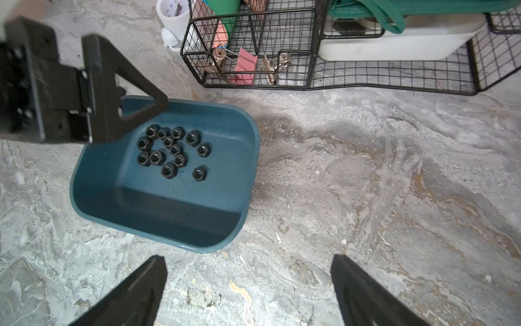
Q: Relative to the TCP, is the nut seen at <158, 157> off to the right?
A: no
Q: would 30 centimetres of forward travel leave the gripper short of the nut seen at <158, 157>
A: no
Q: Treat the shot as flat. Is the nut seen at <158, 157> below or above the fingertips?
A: above
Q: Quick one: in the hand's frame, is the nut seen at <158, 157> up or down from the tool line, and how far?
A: down: 4.2 centimetres
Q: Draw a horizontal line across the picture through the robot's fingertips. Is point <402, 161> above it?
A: yes
